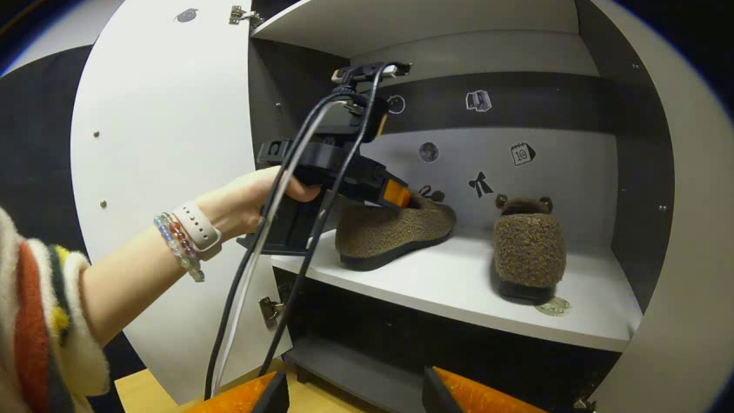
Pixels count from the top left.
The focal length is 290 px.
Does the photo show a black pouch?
No.
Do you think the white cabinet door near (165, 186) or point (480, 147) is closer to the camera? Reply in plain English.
The white cabinet door near (165, 186), it seems.
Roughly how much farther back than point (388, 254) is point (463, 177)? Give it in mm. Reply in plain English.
146 mm more distance.
